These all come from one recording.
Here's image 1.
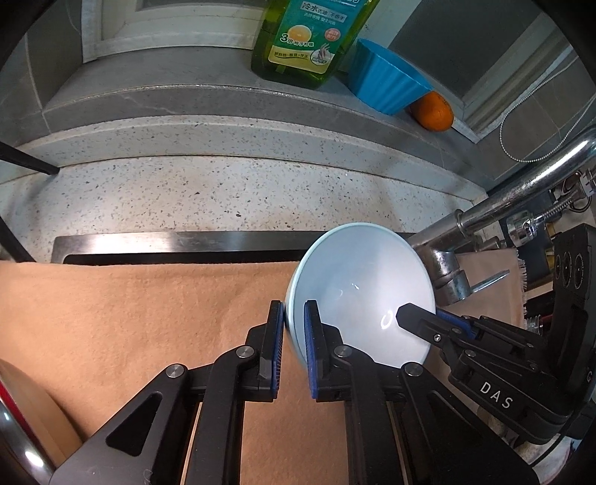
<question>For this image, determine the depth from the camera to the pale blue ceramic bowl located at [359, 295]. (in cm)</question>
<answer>about 15.5 cm</answer>
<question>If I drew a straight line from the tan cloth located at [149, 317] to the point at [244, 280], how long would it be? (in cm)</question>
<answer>about 7.5 cm</answer>
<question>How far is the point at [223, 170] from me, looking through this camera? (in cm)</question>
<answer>about 23.0 cm</answer>
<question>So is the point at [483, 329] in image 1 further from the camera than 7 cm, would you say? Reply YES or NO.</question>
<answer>YES</answer>
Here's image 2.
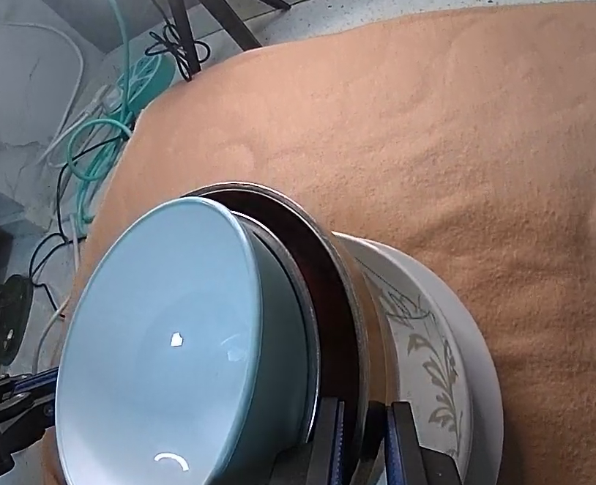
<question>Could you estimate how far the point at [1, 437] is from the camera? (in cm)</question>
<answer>about 12.7 cm</answer>
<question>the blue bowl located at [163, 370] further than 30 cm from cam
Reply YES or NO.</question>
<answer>NO</answer>
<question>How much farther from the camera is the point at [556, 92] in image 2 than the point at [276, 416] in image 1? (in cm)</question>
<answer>11.0 cm</answer>
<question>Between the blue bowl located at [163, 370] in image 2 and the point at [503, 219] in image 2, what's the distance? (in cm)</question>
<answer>about 18.3 cm</answer>
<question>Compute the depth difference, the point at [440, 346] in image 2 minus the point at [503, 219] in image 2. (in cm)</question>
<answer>about -5.7 cm</answer>
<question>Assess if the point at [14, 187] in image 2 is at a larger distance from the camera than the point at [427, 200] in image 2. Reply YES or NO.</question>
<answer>YES</answer>
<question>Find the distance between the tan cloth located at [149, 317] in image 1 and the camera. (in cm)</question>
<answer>about 12.9 cm</answer>
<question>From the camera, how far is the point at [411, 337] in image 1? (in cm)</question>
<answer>about 14.0 cm</answer>
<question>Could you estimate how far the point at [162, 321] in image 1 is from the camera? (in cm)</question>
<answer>about 13.1 cm</answer>
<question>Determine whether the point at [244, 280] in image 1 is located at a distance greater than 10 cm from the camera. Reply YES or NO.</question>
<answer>YES</answer>
